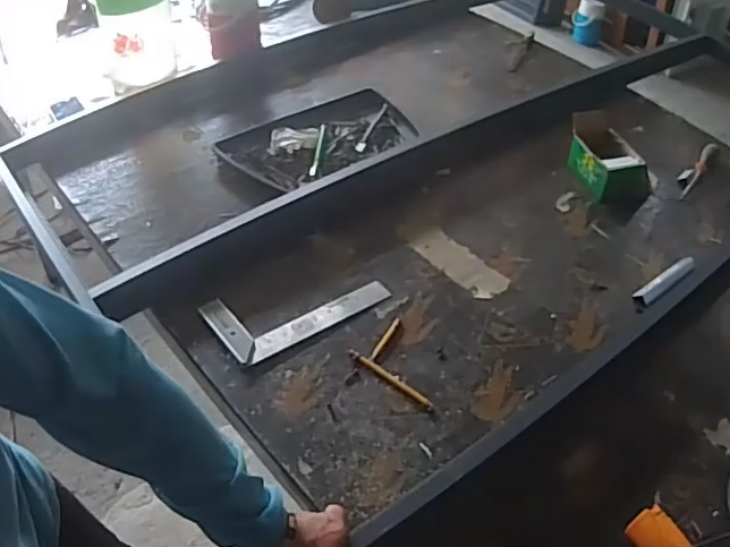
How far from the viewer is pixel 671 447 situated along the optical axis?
2.735 feet

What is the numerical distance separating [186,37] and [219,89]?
0.527ft

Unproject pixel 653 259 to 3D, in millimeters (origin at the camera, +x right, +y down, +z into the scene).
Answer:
(481, -31, 1103)

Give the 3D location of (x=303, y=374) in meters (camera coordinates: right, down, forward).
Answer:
(-0.080, 0.132, 0.904)

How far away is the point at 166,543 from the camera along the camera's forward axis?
1438mm

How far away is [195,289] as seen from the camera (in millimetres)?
993

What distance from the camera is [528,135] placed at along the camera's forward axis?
1331mm

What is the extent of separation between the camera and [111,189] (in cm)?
119.6

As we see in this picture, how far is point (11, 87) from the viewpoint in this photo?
151.9 cm

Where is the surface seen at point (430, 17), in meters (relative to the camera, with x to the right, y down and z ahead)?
(0.175, -0.682, 1.768)

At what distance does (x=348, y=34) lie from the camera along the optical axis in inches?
63.41

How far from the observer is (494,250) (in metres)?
1.094

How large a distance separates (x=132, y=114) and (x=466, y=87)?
27.74 inches

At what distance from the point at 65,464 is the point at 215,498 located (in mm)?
1208

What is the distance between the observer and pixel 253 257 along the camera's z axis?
106.2 centimetres
